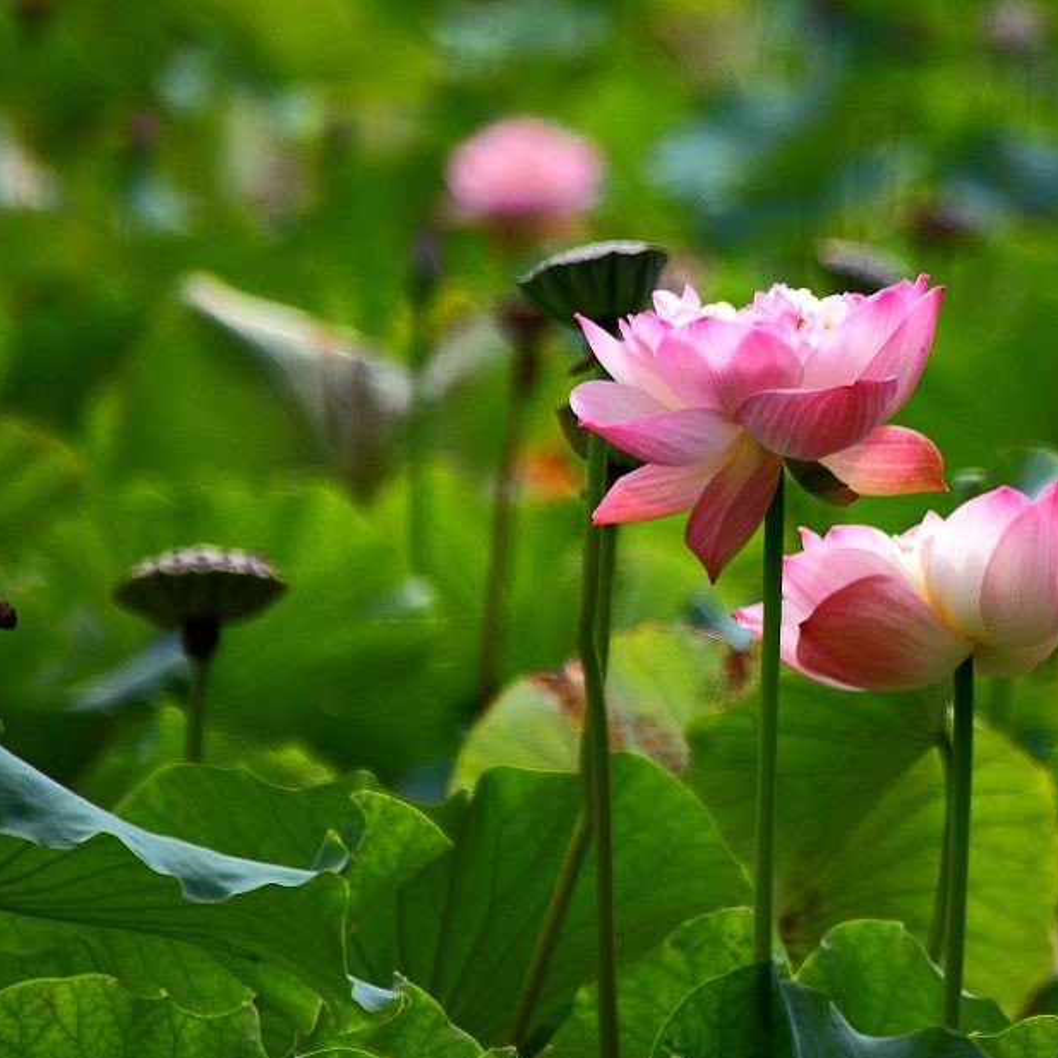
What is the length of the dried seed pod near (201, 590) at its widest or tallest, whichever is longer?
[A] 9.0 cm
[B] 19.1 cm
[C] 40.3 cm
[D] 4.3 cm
[A]
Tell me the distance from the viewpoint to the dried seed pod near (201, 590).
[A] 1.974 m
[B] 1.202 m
[A]
